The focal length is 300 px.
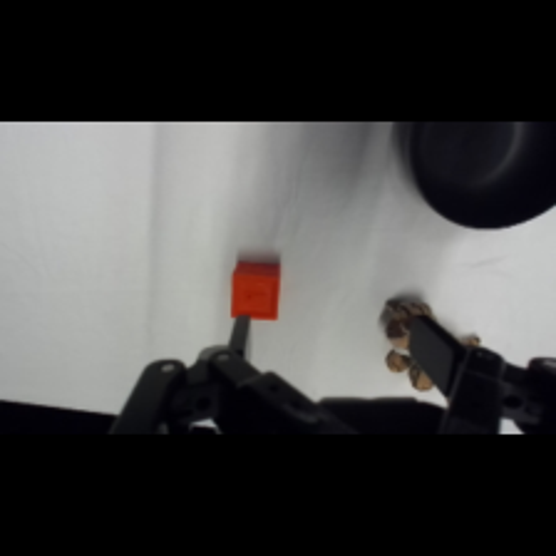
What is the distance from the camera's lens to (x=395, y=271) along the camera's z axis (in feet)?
1.267

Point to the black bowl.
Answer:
(485, 174)

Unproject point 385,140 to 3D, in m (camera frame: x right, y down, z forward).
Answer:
(0.119, -0.158, 0.335)

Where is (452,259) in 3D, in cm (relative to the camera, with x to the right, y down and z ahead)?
(21.9, -2.8, 37.9)

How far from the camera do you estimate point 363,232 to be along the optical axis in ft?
1.215

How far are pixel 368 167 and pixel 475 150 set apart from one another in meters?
0.116

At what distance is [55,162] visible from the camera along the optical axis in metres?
0.353

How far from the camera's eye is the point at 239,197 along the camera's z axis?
361 millimetres

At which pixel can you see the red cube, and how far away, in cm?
(256,289), 34.3 cm

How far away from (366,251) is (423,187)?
97mm

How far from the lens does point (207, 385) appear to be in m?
0.100

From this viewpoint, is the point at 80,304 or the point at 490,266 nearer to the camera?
the point at 490,266

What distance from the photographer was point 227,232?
0.375m

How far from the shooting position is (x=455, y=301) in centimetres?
39.8

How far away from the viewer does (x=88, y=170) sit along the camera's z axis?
13.99 inches

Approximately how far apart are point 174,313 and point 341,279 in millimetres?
232

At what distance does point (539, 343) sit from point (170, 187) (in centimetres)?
53.4

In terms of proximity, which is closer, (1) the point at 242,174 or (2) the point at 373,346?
(1) the point at 242,174

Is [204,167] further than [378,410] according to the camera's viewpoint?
Yes
